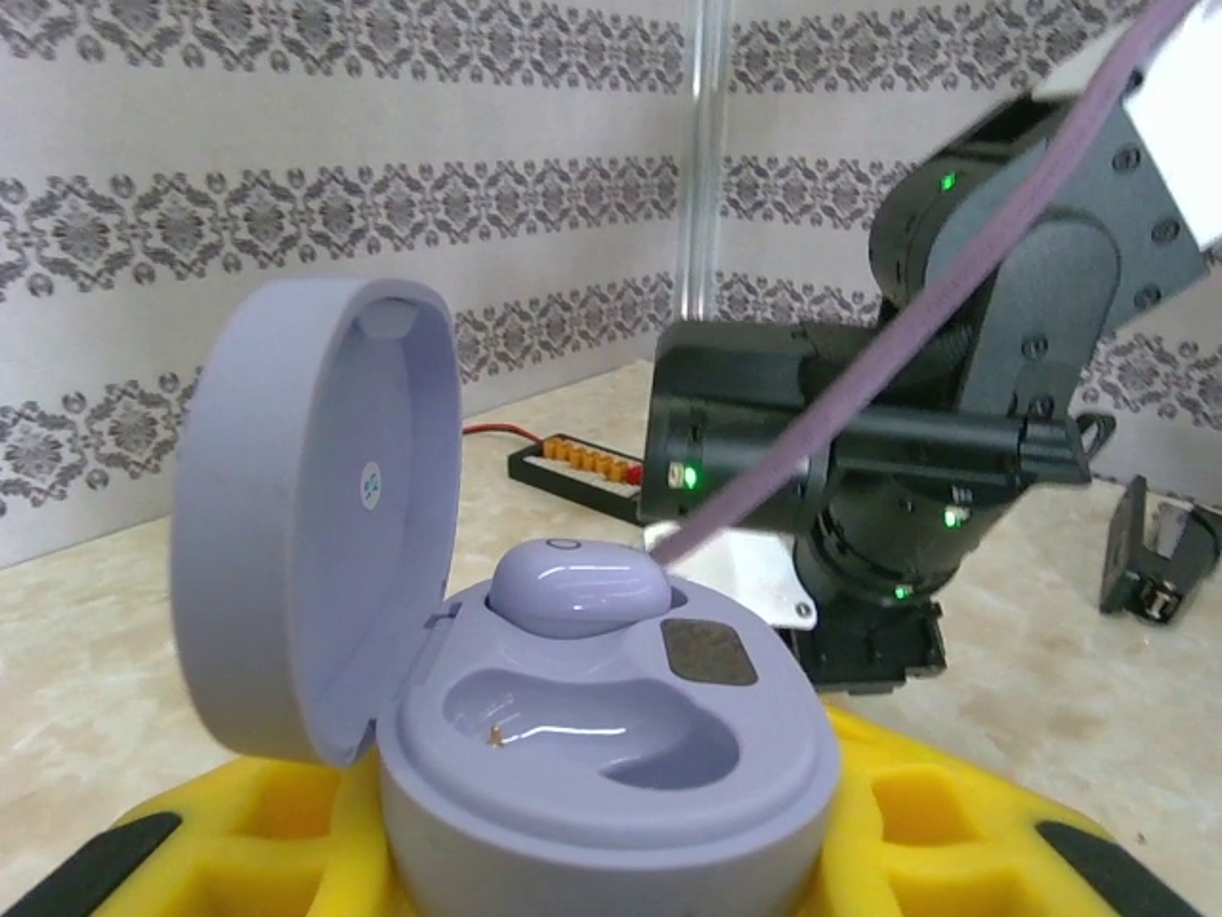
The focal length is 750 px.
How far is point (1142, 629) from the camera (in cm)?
43.8
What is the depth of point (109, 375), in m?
0.507
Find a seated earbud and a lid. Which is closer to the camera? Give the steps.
Seated earbud: pixel (558, 587), depth ≈ 8.1 cm
Lid: pixel (281, 553), depth ≈ 4.8 cm
Compare the depths: 4.8 < 8.1
Closer: lid
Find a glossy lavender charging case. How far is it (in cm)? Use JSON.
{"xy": [604, 740], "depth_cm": 6.6}
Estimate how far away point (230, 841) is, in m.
0.059
